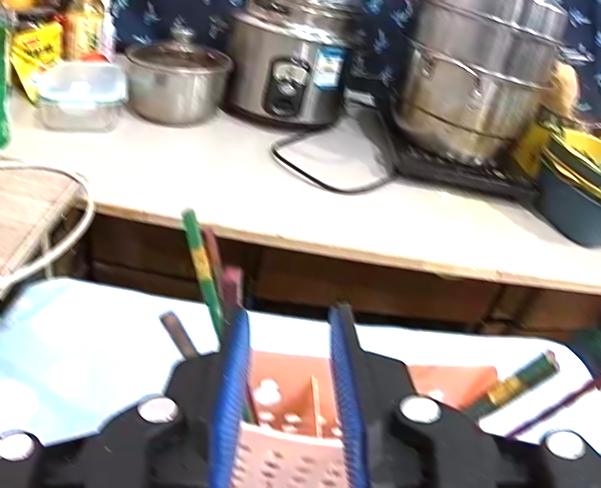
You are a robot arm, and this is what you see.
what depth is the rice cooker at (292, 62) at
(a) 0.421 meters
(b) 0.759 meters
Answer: (b)
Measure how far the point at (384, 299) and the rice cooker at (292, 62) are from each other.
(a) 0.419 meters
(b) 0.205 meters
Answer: (a)
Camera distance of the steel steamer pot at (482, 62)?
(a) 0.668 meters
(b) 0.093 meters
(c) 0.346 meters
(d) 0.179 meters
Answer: (a)
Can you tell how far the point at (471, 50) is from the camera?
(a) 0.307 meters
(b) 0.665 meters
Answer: (b)
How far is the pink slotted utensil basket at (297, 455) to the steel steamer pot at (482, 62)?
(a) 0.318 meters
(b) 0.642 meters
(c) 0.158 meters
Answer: (b)
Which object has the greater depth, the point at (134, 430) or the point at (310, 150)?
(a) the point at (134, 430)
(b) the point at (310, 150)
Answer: (b)
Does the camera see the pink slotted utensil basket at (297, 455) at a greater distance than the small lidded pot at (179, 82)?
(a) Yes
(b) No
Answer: (b)
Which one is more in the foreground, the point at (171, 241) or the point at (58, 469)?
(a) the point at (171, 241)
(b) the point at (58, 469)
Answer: (b)
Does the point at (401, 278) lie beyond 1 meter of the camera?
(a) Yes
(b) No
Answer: (b)
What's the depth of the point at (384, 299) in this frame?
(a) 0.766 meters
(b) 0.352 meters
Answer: (a)
